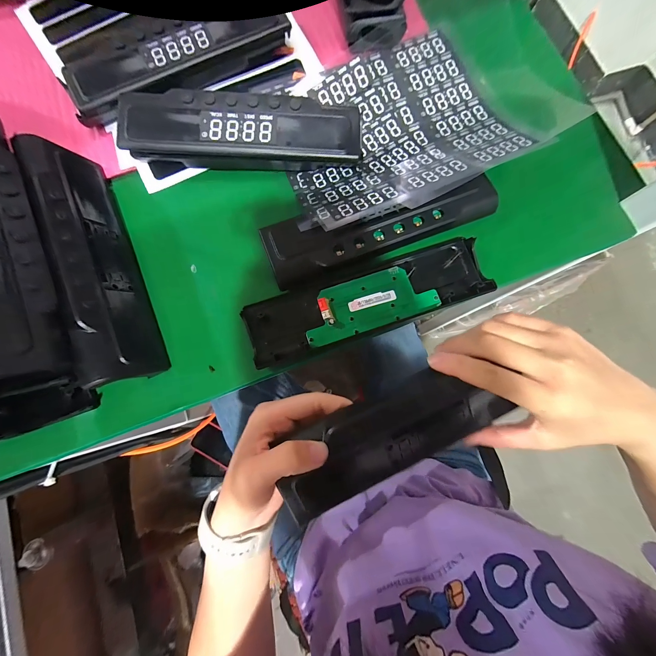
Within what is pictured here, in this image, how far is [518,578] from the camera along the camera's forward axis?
191 mm

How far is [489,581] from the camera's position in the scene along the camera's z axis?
200 mm

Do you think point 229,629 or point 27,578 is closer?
point 229,629

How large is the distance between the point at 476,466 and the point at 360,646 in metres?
0.286

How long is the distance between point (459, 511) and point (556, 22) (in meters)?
1.996

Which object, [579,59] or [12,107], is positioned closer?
[12,107]

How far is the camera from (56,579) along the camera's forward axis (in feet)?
2.222

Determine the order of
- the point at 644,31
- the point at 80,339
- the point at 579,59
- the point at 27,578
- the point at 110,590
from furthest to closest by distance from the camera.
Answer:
the point at 579,59, the point at 644,31, the point at 110,590, the point at 27,578, the point at 80,339

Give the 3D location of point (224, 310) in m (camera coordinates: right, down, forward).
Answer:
(-0.109, -0.018, 0.292)

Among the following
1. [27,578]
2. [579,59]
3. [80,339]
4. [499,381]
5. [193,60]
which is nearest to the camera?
[499,381]

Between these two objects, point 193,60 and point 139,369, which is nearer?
point 139,369

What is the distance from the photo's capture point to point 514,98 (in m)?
0.329

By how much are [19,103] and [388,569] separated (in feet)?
2.067

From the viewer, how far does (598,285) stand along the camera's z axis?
1063 mm

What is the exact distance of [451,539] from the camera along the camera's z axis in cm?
24.6

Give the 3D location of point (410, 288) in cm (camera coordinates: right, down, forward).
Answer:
(8.4, -4.1, 28.4)

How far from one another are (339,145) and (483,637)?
16.13 inches

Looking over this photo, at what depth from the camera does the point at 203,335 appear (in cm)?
28.9

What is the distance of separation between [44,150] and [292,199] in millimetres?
233

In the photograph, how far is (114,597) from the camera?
29.86 inches

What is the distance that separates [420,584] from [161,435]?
55.9 centimetres

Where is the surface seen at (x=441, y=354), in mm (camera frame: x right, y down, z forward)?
(86, 20, 211)

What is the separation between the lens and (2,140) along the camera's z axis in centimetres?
24.3
